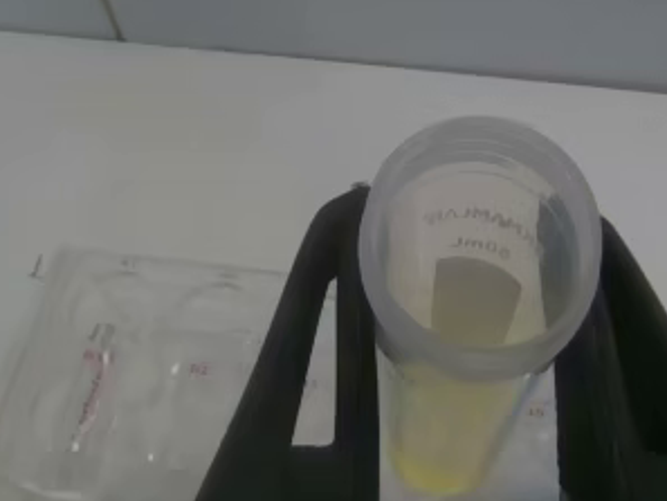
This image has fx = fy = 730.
Question: Report the depth value at point (241, 272). Round it.
Answer: Around 0.35 m.

Question: Report the depth value at point (111, 232). Round it.
Answer: Around 0.38 m.

Question: Report the depth value at point (576, 219). Round it.
Answer: Around 0.10 m.

Question: Report the depth value at point (578, 10). Round it.
Answer: Around 0.36 m.

Question: Report the depth value at point (131, 187). Round it.
Answer: Around 0.39 m.

Question: Report the depth value at point (430, 1). Round it.
Answer: Around 0.37 m.

Question: Tell me the distance between the camera and point (192, 34). Round it.
Answer: The camera is 0.43 m from point (192, 34).

